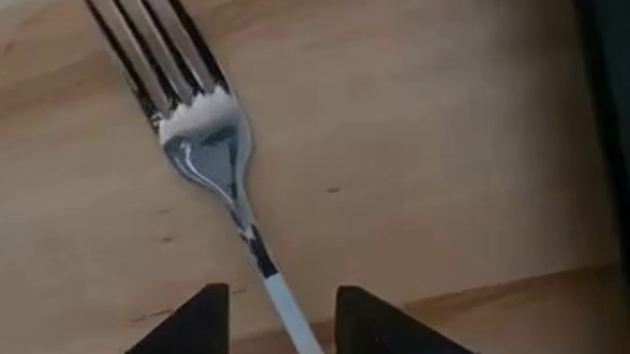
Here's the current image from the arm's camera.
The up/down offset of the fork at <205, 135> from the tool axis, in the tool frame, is 0.026 metres up.
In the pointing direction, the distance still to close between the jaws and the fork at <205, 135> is 0.036 metres.
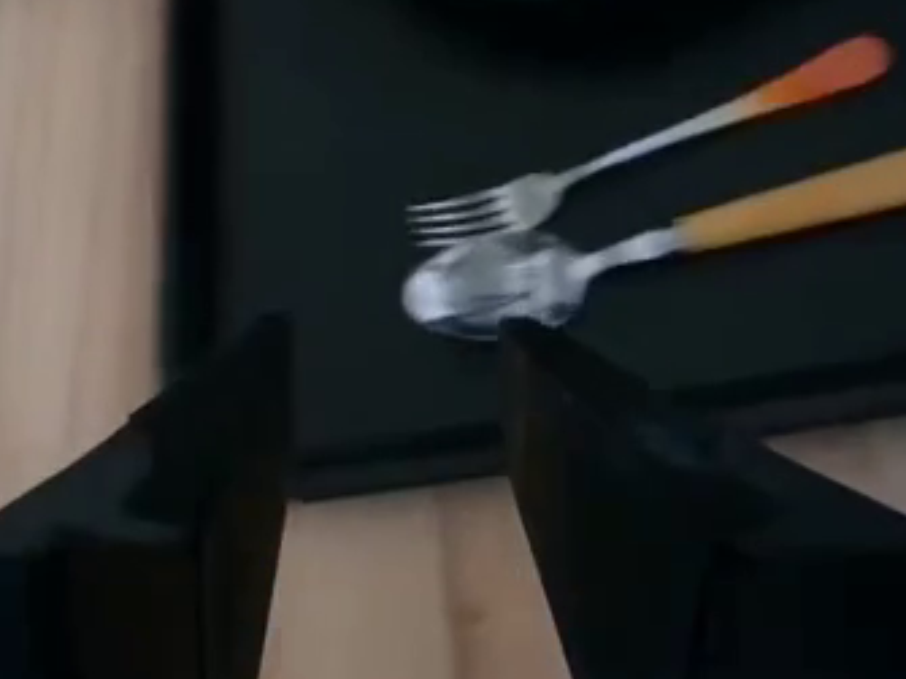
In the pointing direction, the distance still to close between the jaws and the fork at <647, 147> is 0.219 metres.
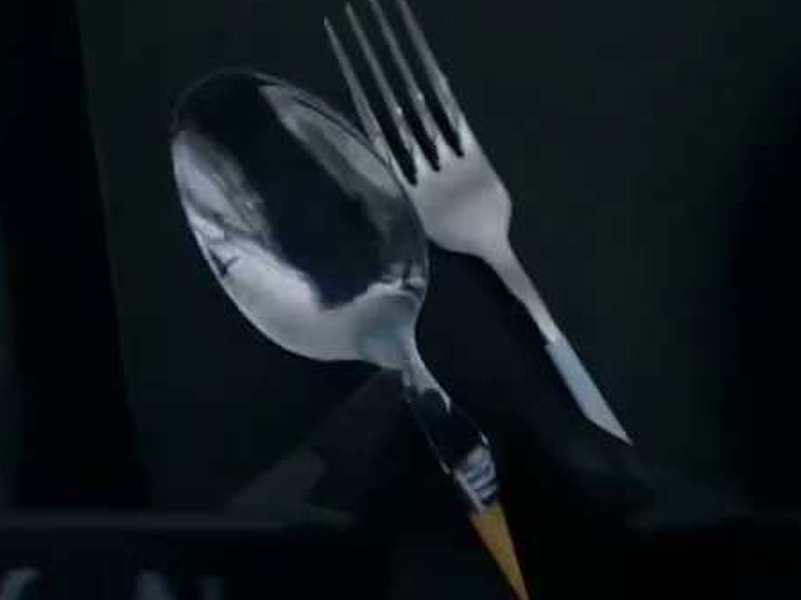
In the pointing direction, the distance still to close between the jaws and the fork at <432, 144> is 0.029 metres.
